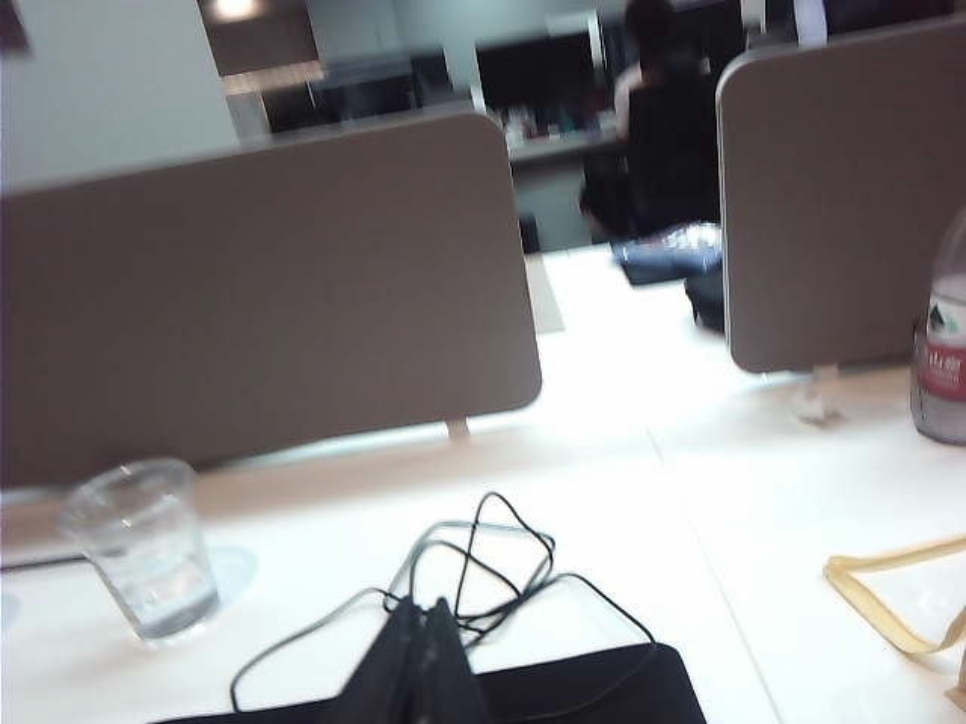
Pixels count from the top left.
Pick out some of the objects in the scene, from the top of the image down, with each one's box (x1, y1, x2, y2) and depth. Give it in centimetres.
gray desk divider: [718, 17, 966, 371], 64.7 cm
black monitor: [477, 33, 596, 109], 378.7 cm
black monitor: [411, 48, 454, 107], 404.0 cm
black monitor: [341, 72, 417, 119], 390.9 cm
black office chair: [626, 75, 720, 235], 312.4 cm
black monitor: [261, 83, 340, 133], 375.4 cm
gray desk divider: [2, 115, 540, 486], 69.3 cm
clear plastic cup: [59, 460, 219, 641], 48.7 cm
beige strap: [824, 535, 966, 710], 48.3 cm
black mouse pad: [158, 644, 706, 724], 42.6 cm

